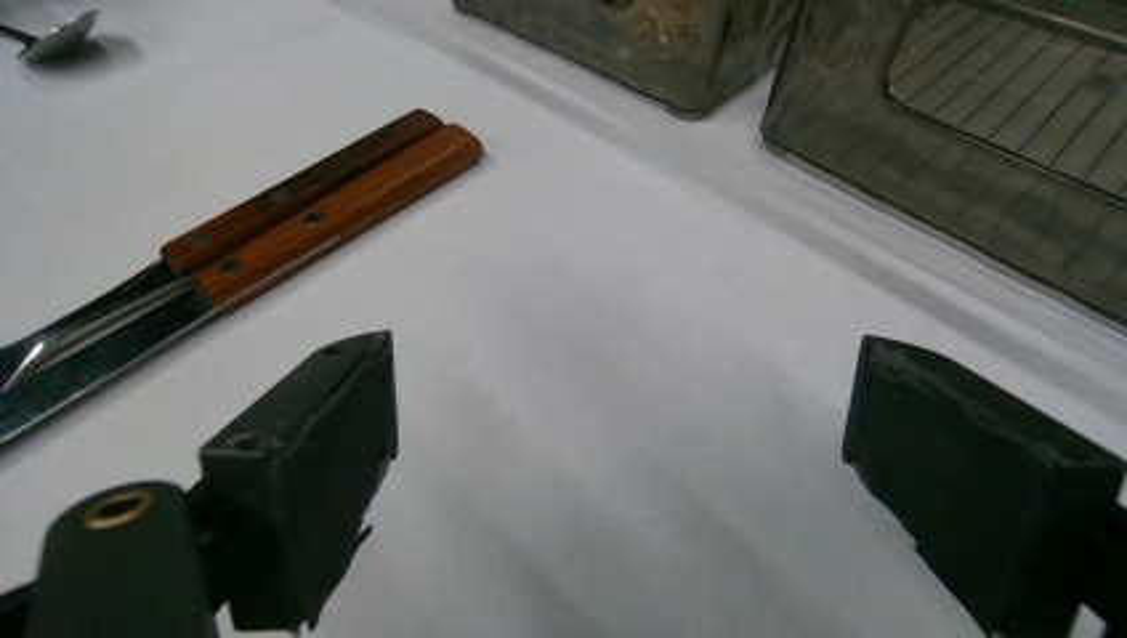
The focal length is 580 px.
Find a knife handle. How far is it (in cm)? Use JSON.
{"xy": [192, 251], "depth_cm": 16.5}
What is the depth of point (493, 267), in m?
0.172
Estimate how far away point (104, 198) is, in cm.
19.8
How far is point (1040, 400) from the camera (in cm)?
14.1
